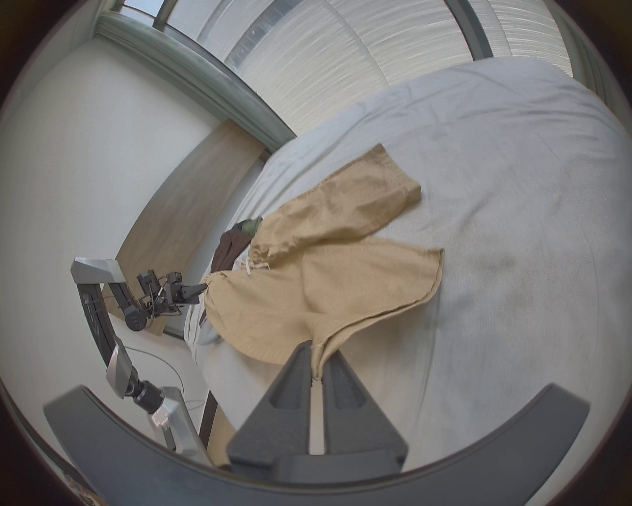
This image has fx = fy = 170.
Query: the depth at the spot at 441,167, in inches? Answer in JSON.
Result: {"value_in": 9.7}
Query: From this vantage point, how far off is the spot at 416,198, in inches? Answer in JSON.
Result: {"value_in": 9.7}
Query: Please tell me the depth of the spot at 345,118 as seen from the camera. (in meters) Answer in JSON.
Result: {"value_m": 0.705}
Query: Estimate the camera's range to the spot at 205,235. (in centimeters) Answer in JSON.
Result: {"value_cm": 91.7}
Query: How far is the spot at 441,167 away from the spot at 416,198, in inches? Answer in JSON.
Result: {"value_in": 3.6}
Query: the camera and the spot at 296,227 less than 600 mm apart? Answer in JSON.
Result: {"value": true}
